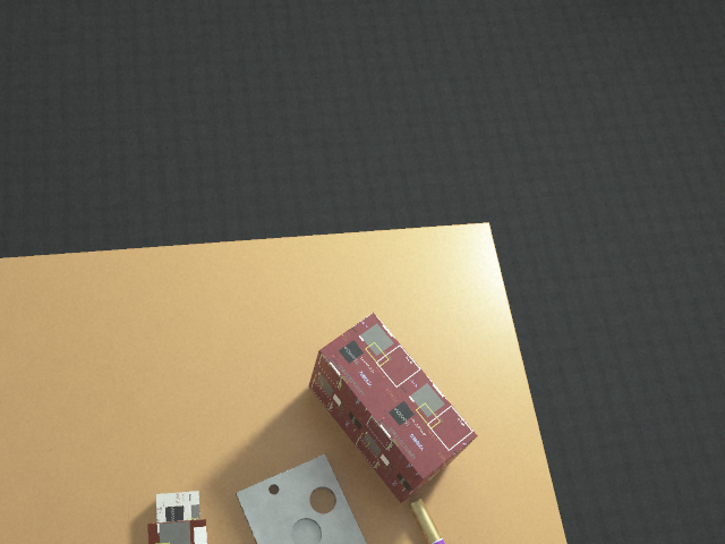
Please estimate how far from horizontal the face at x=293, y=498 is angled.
0 deg
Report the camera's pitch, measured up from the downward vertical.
27 deg
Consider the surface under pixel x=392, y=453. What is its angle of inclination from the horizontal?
90 deg
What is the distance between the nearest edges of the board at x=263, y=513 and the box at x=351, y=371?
4 cm
